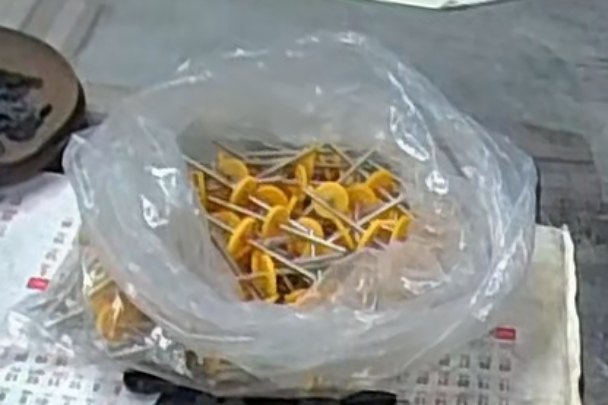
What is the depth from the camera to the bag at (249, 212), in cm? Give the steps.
Edge pixels: (64, 172), (536, 172)
True size parallel to the image plane ≈ 20.8 cm
Size in the image = 536 − 64 = 472 px
Focal length ≈ 960 px
Depth = focal length × true size / size in the image = 960 × 20.8 / 472 = 42.3 cm
